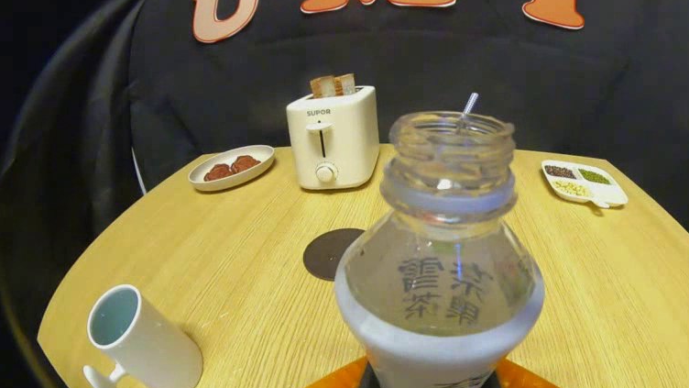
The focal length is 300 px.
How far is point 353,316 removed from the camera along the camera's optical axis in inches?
3.07

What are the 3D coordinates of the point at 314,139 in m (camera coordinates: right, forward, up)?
(-0.048, 0.452, 0.094)

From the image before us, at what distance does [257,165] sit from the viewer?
0.60 meters

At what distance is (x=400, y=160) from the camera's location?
7.1 centimetres

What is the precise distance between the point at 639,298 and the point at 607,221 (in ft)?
0.58

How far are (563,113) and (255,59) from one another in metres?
0.81

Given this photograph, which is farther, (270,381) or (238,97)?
(238,97)

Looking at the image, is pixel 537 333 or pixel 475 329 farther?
pixel 537 333

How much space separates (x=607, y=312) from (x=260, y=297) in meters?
0.36

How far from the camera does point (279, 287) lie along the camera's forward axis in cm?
30.8

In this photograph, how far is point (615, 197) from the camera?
0.35 metres

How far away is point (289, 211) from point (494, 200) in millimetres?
423

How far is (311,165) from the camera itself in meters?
0.48

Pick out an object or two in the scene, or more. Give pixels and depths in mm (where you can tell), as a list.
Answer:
- small plate [232, 167]: 651 mm
- white toaster [333, 138]: 448 mm
- clear plastic bottle [442, 280]
- dark round coaster [329, 253]: 349 mm
- wooden table [643, 307]: 167 mm
- white cup [144, 342]

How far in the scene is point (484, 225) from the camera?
0.218 ft

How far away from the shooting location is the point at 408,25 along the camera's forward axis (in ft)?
1.88

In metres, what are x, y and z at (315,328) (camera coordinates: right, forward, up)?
(-0.033, 0.247, -0.136)

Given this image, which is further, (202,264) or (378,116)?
(378,116)
